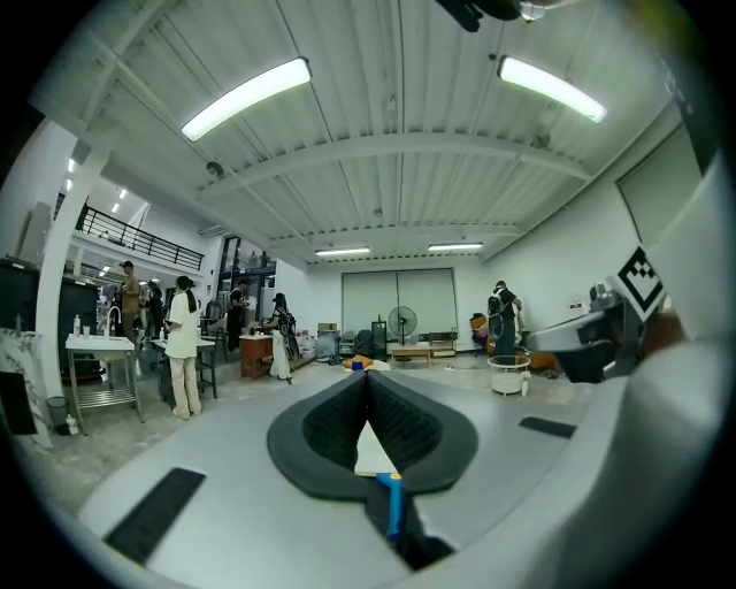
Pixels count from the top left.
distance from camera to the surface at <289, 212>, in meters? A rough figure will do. 2.68 m.
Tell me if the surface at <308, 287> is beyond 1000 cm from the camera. No.
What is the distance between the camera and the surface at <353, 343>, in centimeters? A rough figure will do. 487 cm.
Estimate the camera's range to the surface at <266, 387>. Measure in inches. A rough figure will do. 92 in.
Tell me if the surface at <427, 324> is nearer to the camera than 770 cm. Yes.
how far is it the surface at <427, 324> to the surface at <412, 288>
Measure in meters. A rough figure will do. 1.21 m.
